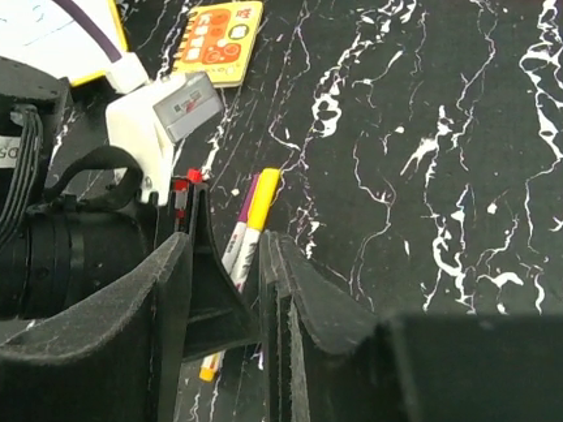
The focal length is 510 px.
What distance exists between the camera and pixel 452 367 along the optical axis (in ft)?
0.109

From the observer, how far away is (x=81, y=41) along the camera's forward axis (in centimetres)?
50.3

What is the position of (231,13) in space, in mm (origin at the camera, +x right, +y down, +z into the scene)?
(-50, -198, 501)

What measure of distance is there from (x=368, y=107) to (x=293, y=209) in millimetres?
102

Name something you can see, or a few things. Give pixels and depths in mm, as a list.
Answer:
- yellow-capped pen [253,209]: 376 mm

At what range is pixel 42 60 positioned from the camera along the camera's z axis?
1.683ft

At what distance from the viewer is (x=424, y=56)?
411mm

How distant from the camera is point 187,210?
0.881 feet

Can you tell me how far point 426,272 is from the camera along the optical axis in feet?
1.092

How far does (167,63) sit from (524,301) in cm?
39.0

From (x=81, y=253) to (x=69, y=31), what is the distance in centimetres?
35.8

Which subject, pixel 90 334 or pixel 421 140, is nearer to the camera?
pixel 90 334

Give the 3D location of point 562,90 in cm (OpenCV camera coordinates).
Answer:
(19.3, -8.3, 35.8)

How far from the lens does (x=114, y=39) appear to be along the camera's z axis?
0.496 metres

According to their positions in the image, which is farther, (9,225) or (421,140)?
(421,140)

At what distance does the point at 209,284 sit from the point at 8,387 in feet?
0.856

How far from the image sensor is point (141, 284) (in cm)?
9.9

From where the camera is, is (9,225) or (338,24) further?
(338,24)
